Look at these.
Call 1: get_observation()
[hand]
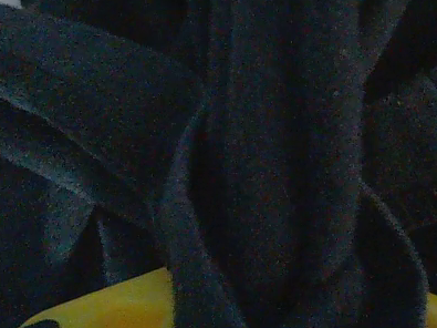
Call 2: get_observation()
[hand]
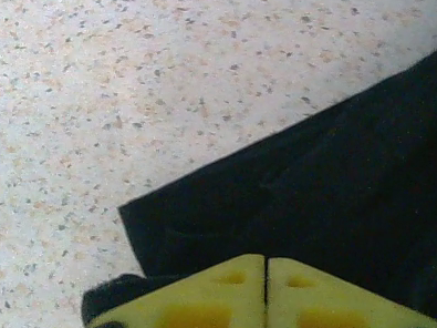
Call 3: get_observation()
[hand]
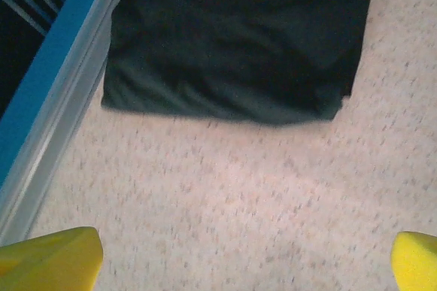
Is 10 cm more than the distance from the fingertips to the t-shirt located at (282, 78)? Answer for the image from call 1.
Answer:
yes
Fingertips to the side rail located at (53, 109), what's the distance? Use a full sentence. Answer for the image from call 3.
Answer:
From the end effector fingertips to the side rail located at (53, 109) it is 30.7 cm.
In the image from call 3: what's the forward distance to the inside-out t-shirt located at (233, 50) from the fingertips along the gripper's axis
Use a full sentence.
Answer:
Moving straight along its axis, the tool tip reaches the level of the inside-out t-shirt located at (233, 50) after 19.7 cm.
